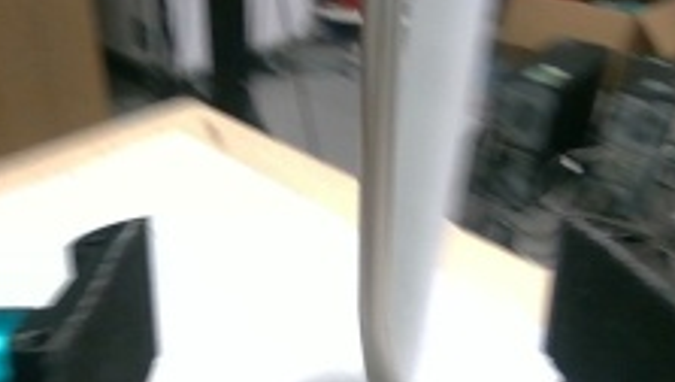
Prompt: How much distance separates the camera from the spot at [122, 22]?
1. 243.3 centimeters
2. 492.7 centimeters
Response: 1.

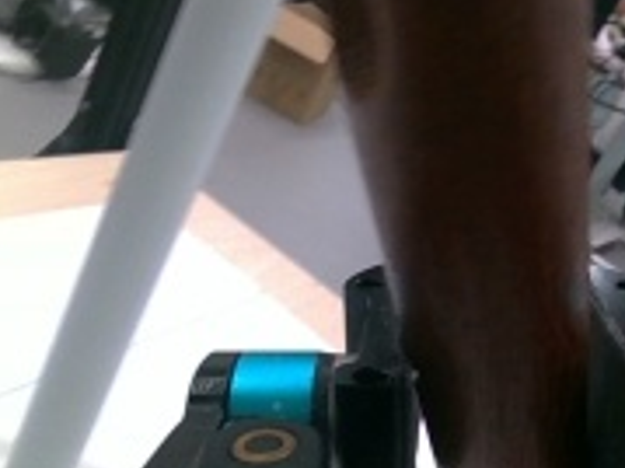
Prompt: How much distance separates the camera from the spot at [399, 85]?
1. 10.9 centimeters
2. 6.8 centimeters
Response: 2.

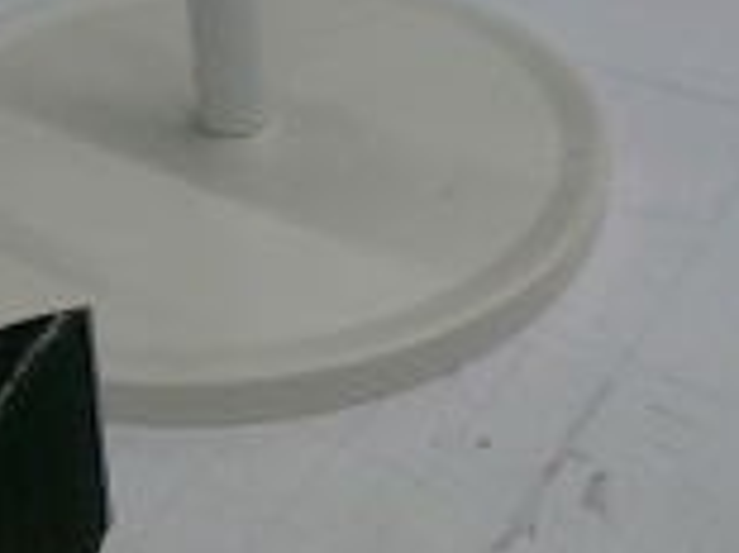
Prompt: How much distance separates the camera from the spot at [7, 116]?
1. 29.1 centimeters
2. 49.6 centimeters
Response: 1.

